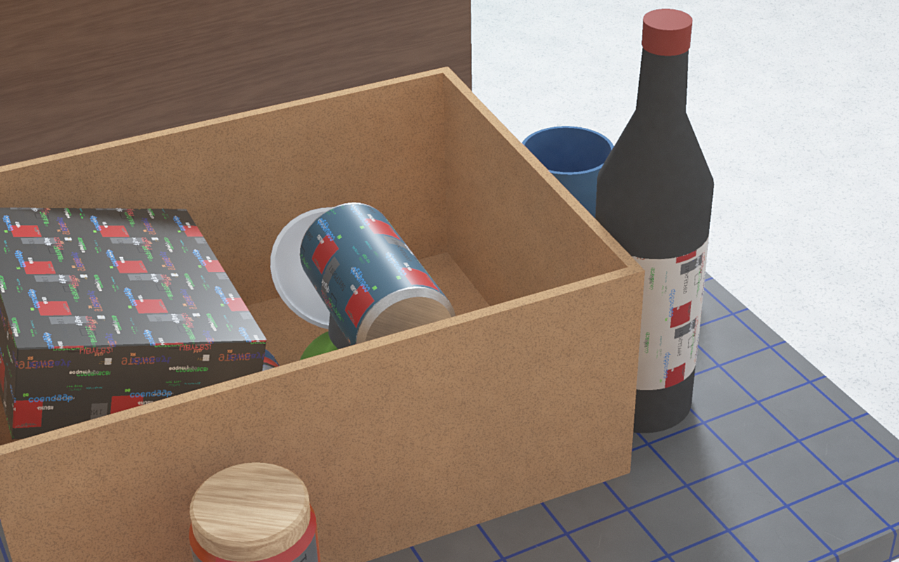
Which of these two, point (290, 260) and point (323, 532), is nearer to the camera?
point (323, 532)

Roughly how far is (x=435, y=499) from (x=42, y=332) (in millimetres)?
267

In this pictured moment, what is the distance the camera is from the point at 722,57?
9.987 ft

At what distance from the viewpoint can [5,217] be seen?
968 millimetres

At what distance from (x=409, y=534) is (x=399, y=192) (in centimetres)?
32.1

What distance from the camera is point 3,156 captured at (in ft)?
4.287

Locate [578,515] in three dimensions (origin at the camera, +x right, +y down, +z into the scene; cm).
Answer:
(8.5, 15.5, 95.1)

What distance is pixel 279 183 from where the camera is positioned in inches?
43.00

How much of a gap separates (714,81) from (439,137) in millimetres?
1933

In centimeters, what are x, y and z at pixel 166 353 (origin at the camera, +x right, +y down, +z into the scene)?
(-16.6, 4.2, 84.4)

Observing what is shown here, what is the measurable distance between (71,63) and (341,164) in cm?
33.3

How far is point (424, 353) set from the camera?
0.845 m

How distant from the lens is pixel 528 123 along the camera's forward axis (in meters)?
2.832

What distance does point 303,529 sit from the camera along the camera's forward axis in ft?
2.514

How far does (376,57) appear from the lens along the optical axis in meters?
1.437

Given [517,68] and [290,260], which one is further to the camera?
[517,68]

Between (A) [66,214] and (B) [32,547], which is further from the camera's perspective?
(A) [66,214]
